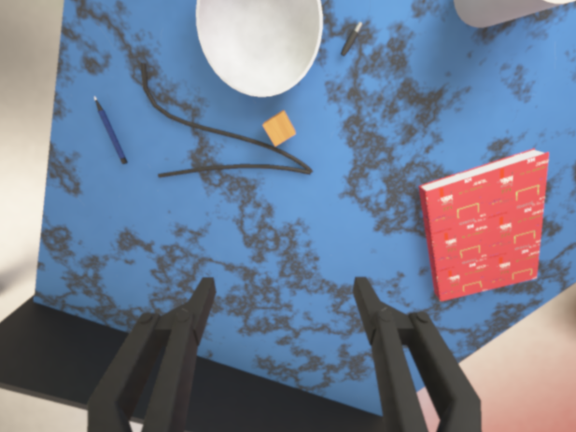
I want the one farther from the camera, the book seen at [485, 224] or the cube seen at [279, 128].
the book
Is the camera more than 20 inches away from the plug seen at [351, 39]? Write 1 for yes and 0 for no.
0
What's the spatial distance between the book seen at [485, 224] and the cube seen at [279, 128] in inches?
14 inches
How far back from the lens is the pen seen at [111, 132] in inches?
14 inches
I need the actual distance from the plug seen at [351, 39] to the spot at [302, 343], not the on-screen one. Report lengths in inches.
23 inches
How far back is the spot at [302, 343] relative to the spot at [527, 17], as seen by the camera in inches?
11 inches
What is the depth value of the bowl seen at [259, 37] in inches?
12 inches
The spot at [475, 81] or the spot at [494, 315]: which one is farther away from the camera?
the spot at [494, 315]
